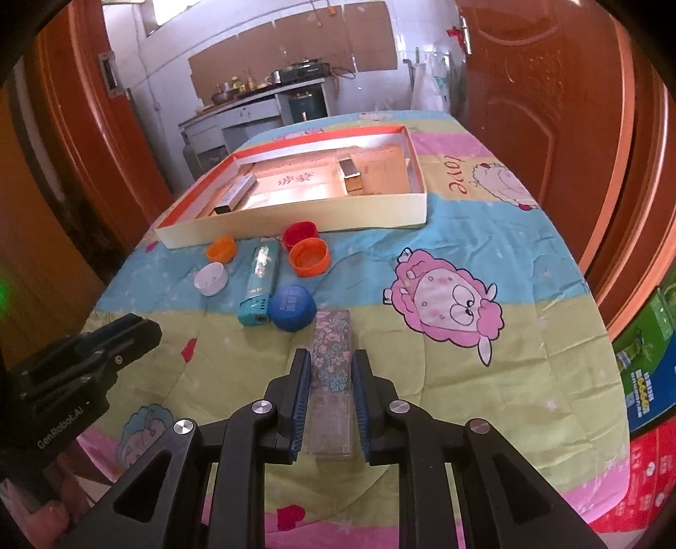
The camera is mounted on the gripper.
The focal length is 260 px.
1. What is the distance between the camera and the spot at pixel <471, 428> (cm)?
Somewhere near 6.4 cm.
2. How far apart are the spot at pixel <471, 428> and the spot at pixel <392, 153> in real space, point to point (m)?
Straight line: 0.333 m.
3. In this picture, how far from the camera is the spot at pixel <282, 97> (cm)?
About 138.8 cm from the camera.
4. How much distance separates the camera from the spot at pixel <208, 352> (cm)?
About 16.5 cm from the camera.
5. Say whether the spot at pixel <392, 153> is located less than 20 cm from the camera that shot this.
No.
